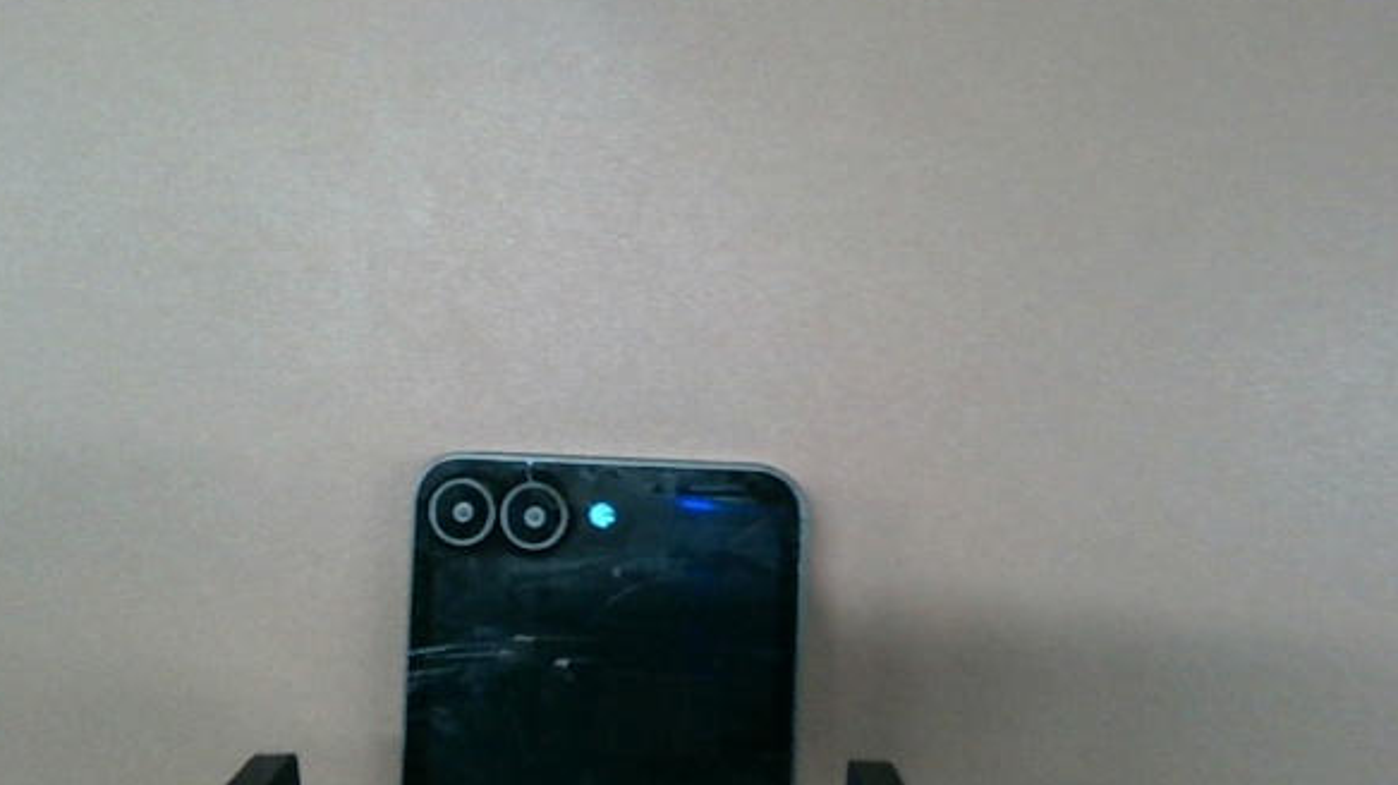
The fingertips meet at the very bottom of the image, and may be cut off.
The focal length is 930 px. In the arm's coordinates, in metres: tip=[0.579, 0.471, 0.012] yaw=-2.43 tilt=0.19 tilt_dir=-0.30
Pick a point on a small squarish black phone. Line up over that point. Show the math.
Small squarish black phone: pixel (602, 695)
Going straight down, the gripper lands at: (587, 773)
Gap right in the image ≈ 0.003 m
Gap up in the image ≈ 0.014 m
Image right, in the arm's axes = (cos(yaw), sin(yaw)) = (cos(-2.43), sin(-2.43)) = (-0.757, -0.653)
Image up, in the arm's axes = (-sin(yaw), cos(yaw)) = (0.653, -0.757)
Move = gap right × image right + gap up × image up = 0.003 × (-0.757, -0.653) + 0.014 × (0.653, -0.757) = (0.007, -0.013) m
Target = tip + move = (0.579, 0.471) + (0.007, -0.013) = (0.586, 0.458) m
Distance to move = √(0.007² + (-0.013)²) = 0.015 m
Lined up already (within 0.02 m)? 0.015 < 0.02, so yes
